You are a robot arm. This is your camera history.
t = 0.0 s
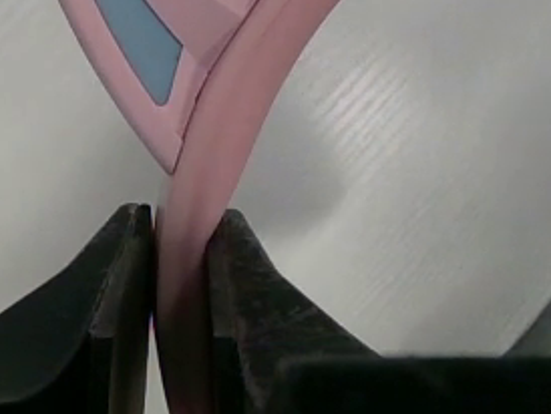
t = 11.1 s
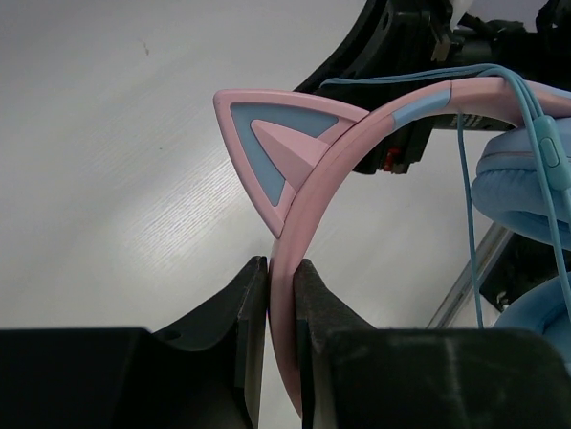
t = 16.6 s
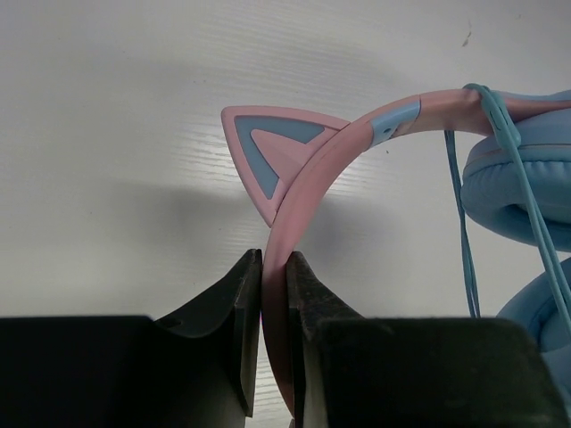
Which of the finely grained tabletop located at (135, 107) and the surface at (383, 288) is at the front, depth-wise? finely grained tabletop located at (135, 107)
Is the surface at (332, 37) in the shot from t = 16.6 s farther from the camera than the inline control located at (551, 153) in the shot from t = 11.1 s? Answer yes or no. Yes
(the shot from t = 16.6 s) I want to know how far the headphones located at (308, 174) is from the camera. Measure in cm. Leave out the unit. 12.9
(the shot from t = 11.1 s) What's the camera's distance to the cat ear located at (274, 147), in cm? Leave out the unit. 12.1
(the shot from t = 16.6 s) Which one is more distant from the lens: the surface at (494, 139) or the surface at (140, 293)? surface at (140, 293)
